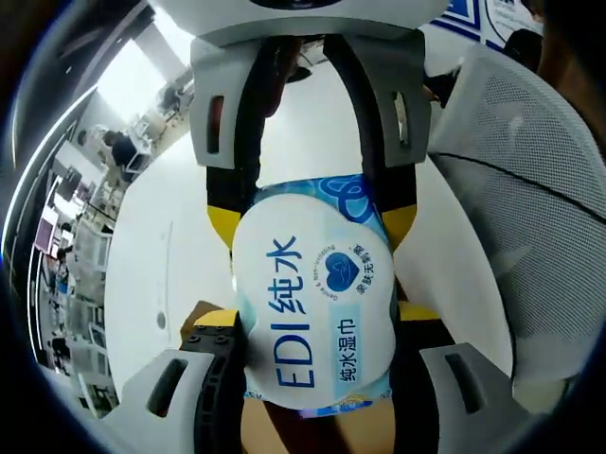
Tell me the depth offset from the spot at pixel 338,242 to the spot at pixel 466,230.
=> 129 mm behind.
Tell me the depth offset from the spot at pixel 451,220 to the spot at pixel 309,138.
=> 148 mm behind.
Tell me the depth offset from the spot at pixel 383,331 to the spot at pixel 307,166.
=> 271 mm behind.
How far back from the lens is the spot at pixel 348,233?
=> The depth is 85 mm.
